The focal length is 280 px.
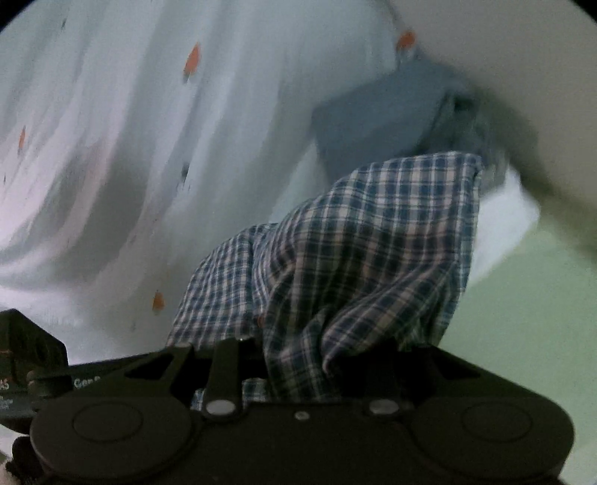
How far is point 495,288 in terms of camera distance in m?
0.295

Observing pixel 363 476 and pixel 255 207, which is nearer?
pixel 363 476

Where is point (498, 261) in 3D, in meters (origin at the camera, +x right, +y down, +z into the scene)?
(0.252, 0.002, 0.299)

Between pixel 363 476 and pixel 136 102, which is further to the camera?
pixel 136 102

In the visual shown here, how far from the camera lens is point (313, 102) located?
424 millimetres

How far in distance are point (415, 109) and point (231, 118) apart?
28.0cm

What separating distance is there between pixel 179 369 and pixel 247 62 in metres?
0.458

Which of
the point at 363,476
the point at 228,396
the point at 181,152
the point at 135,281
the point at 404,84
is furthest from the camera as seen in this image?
the point at 135,281

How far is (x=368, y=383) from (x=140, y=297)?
55.2cm

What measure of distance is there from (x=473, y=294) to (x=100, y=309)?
0.671m

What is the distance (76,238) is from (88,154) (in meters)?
0.160

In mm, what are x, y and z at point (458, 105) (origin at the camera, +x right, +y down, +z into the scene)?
(195, -196, 274)

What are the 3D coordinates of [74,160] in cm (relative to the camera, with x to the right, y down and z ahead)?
(-40.4, -17.5, 34.3)

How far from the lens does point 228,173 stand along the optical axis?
1.450 ft

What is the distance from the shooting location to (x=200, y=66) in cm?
34.0

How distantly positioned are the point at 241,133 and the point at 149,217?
0.212 metres

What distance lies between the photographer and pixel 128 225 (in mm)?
419

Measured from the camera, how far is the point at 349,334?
0.280ft

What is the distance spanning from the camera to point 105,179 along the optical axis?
371 millimetres

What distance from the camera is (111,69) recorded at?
0.297 m

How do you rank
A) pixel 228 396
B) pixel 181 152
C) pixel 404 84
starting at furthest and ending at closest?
pixel 181 152 > pixel 404 84 > pixel 228 396

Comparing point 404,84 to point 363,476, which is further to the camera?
point 404,84

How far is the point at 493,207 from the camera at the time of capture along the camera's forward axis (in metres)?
0.301
